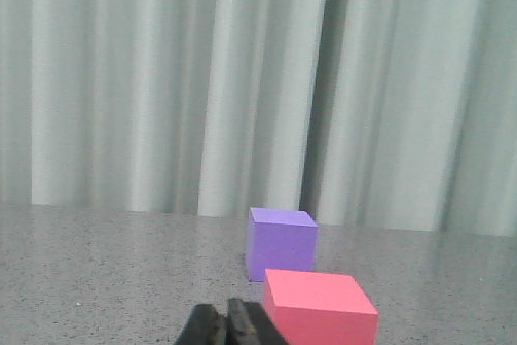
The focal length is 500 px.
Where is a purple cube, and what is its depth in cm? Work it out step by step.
Location: (282, 236)
Endpoints: (246, 243), (315, 248)
Size in pixels = √((315 − 246)² + (248 − 243)²) = 69 px
Real size ≈ 6.6 cm
Depth = focal length × real size / size in pixels = 500 × 6.6 / 69 = 47.8 cm
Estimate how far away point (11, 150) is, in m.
0.73
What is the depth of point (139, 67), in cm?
67.8
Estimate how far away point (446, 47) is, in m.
0.69
